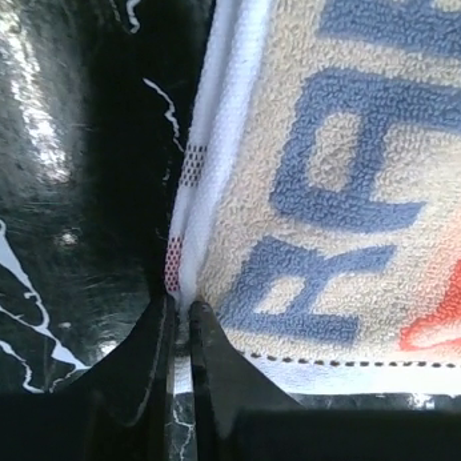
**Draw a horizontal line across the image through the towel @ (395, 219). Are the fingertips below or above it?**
Below

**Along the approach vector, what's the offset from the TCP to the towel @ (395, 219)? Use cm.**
1.4 cm

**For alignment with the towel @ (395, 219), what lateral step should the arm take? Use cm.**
Right: 5.6 cm

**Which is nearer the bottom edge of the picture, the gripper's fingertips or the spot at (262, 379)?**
The spot at (262, 379)

